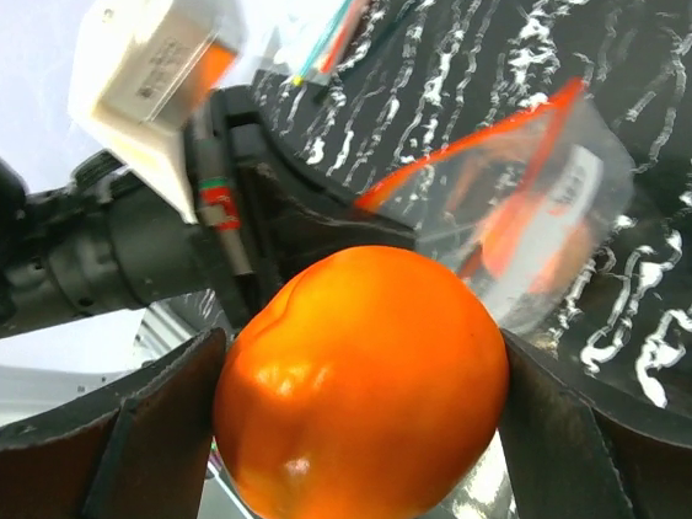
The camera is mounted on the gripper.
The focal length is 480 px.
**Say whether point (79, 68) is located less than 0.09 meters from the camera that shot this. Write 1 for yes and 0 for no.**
0

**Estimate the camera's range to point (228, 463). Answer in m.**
0.112 meters.

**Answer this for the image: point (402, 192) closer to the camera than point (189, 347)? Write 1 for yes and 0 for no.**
0

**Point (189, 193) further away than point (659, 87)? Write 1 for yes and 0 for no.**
0

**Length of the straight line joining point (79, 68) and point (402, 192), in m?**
0.139 meters.

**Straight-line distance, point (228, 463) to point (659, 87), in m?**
0.442 meters.

